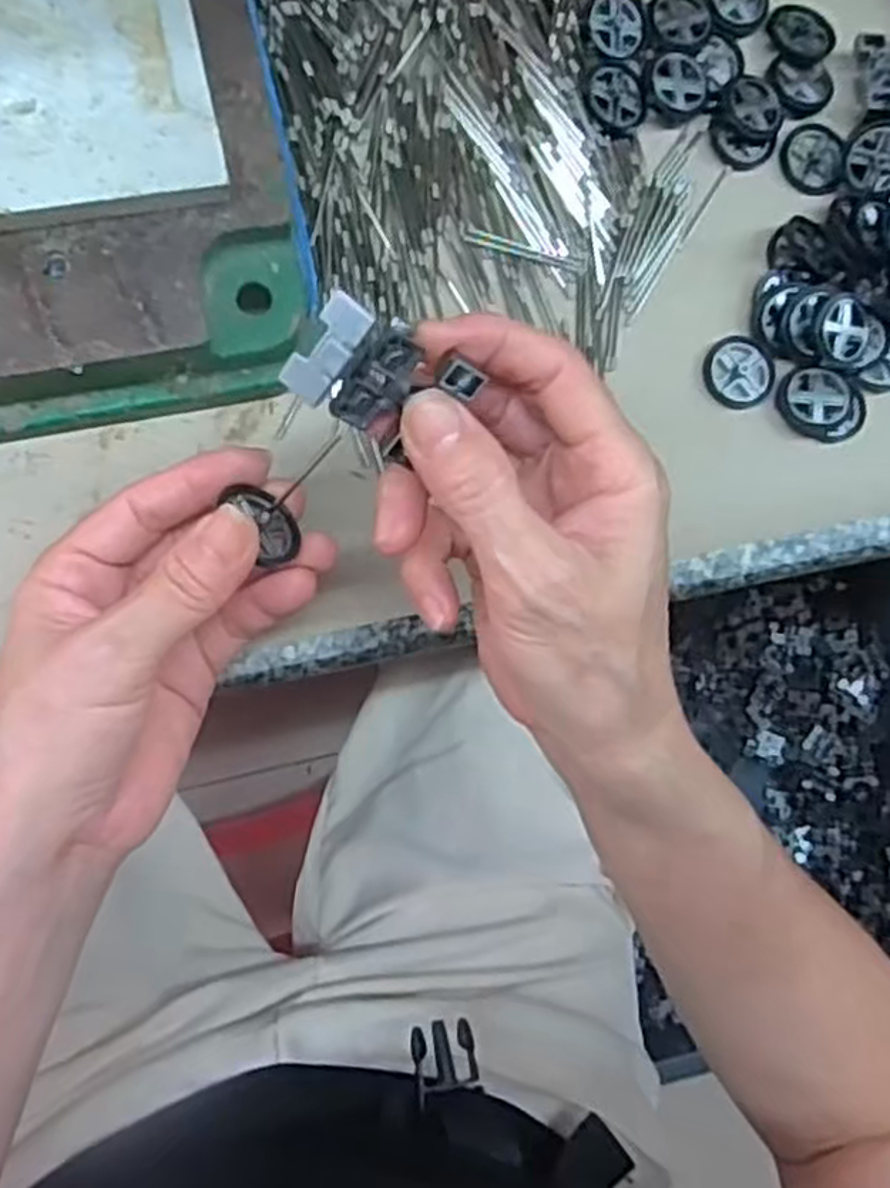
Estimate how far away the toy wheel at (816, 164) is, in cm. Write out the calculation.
Edges: (812, 123), (812, 196)
Actual span ≈ 2.9 cm
Span in pixels = 196 - 123 = 73 px
Focal length ≈ 950 px
Depth = focal length · actual span / span in pixels = 950 · 2.9 / 73 = 37.7 cm
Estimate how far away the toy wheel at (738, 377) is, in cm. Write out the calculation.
Edges: (738, 334), (738, 410)
Actual span ≈ 2.9 cm
Span in pixels = 410 - 334 = 76 px
Depth = focal length · actual span / span in pixels = 950 · 2.9 / 76 = 36.2 cm
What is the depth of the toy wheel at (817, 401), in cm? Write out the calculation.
Edges: (776, 401), (860, 401)
Actual span ≈ 3.2 cm
Span in pixels = 860 - 776 = 84 px
Depth = focal length · actual span / span in pixels = 950 · 3.2 / 84 = 36.2 cm
